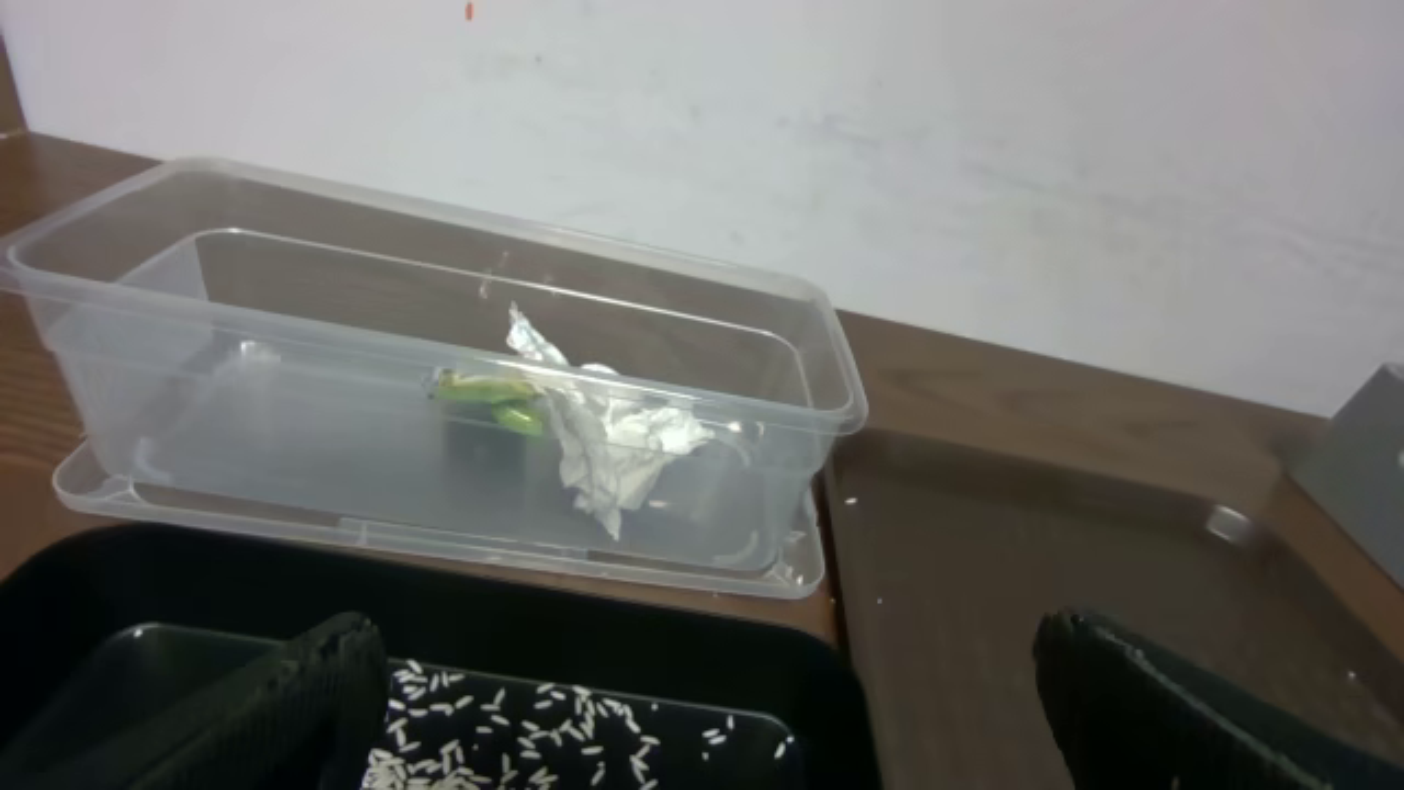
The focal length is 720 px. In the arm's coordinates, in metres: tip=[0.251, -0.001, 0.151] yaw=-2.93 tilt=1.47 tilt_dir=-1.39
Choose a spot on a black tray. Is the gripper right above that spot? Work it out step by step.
Black tray: pixel (143, 606)
Spot straight below the gripper: below the image
Offset right in the image ~ -0.164 m
Offset up in the image ~ 0.108 m
Image right, in the arm's axes = (cos(yaw), sin(yaw)) = (cos(-2.93), sin(-2.93)) = (-0.978, -0.210)
Image up, in the arm's axes = (-sin(yaw), cos(yaw)) = (0.210, -0.978)
Move = offset right * image right + offset up * image up = -0.164 * (-0.978, -0.210) + 0.108 * (0.210, -0.978) = (0.183, -0.071) m
Goal = tip + move = (0.251, -0.001) + (0.183, -0.071) = (0.434, -0.072) m
Distance to move = sqrt(0.183**2 + (-0.071)**2) = 0.196 m
Lined up (within 0.02 m)? 0.196 >= 0.02, so no
